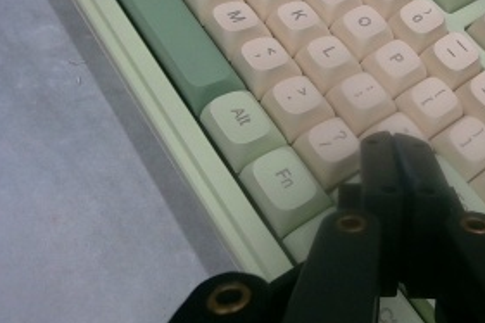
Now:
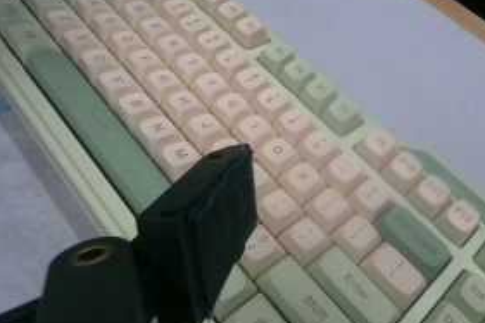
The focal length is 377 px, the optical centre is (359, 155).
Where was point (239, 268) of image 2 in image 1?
[307, 170]
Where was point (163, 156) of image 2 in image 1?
[213, 17]
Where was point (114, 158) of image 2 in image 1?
[153, 14]
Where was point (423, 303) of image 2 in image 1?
out of view
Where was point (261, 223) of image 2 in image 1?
[339, 115]
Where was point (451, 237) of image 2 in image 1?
out of view
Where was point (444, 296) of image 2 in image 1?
out of view
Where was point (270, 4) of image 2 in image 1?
out of view
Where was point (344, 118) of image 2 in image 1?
out of view
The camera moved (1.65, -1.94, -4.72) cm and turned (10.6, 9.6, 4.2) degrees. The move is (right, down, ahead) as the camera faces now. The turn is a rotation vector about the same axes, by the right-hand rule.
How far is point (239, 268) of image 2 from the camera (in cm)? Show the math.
Match in image 1: (307, 170)
Lens distortion: small
Without the rotation = (307, 170) rotated by (-10.6, -9.6, -4.2) degrees = (242, 250)
Disparity in y = 250 − 268 = -18 px
Pixels from centre = 250 − 155 = 95 px
Depth = (focal length × move down − pixels from centre × move ahead) ÷ disparity = (377 × (-1.94) − 95 × (-4.72)) ÷ (-18) = (-731.38 − (-448.4)) ÷ (-18) = -282.98 ÷ (-18) = 15.7 cm
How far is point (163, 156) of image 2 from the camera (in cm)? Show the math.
Match in image 1: (213, 17)
Lens distortion: small
Without the rotation = (213, 17) rotated by (-10.6, -9.6, -4.2) degrees = (136, 97)
Disparity in y = 97 − 156 = -59 px
Pixels from centre = 97 − 155 = -58 px
Depth = (focal length × move down − pixels from centre × move ahead) ÷ disparity = (377 × (-1.94) − (-58) × (-4.72)) ÷ (-59) = (-731.38 − 273.76) ÷ (-59) = -1005.14 ÷ (-59) = 17.0 cm
